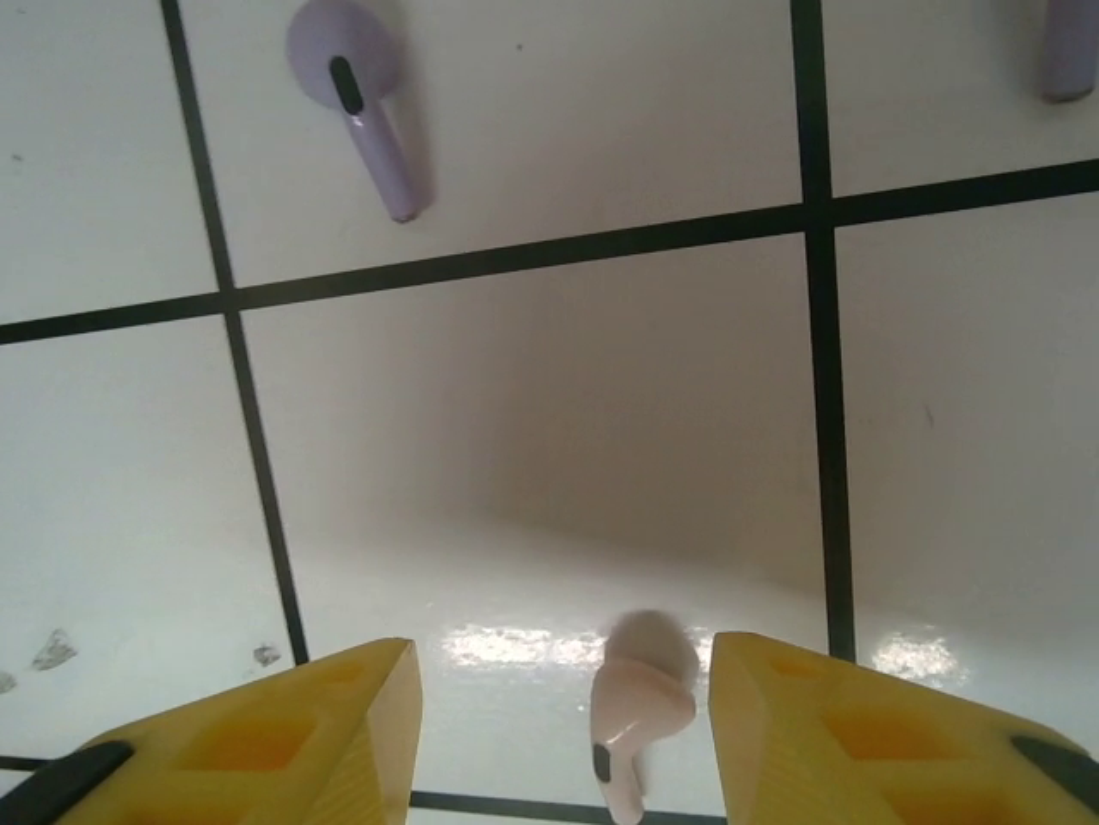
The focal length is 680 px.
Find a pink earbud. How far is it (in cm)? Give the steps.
Location: (631, 714)
Edges: (599, 784), (658, 671)
Size in pixels = sqrt((658 - 599)**2 + (784 - 671)**2) = 127 px
True size ~ 2.0 cm
Distance = focal length * true size / size in pixels = 680 * 2.0 / 127 = 10.7 cm
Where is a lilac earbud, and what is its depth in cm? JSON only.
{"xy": [368, 114], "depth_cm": 10.0}
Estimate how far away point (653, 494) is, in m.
0.109
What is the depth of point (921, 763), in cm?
5.8
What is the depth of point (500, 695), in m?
0.123
